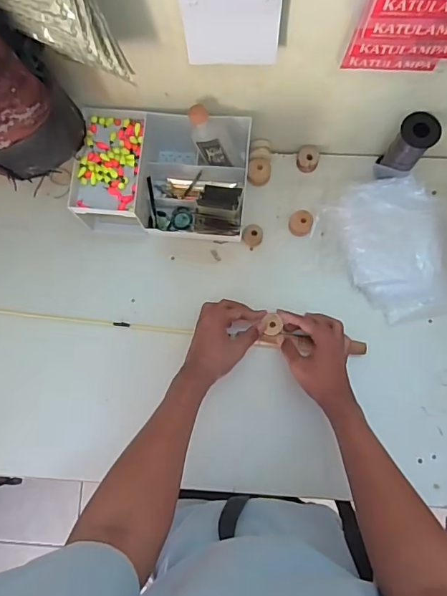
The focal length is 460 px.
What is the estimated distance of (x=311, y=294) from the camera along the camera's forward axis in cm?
66.7

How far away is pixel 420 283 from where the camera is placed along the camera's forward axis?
2.102 feet

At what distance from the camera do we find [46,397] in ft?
2.116

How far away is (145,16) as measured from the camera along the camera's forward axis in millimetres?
460

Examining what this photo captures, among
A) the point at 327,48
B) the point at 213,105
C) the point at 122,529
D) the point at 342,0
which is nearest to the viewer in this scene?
the point at 122,529

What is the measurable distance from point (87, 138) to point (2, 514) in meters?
1.265

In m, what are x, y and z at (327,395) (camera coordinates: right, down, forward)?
(0.125, 0.117, 0.552)

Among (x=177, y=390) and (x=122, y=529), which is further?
(x=177, y=390)

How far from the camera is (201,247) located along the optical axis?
2.226 ft

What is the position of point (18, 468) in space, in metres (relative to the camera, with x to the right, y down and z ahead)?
(-0.285, 0.238, 0.628)

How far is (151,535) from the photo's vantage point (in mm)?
376

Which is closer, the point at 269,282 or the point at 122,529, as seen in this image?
the point at 122,529

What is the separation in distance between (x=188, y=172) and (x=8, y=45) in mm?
282

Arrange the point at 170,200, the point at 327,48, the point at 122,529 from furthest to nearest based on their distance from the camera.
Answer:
the point at 170,200, the point at 327,48, the point at 122,529

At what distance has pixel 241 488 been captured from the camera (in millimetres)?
612

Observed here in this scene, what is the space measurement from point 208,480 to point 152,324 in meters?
0.226

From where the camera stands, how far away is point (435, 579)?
1.177 ft

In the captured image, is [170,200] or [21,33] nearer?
[21,33]

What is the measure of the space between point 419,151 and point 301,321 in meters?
0.270

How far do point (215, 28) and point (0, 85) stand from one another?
8.46 inches

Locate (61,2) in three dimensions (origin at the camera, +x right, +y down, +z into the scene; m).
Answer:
(-0.126, -0.230, 0.356)

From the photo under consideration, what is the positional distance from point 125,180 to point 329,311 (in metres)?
0.339

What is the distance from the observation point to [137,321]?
65.4 centimetres
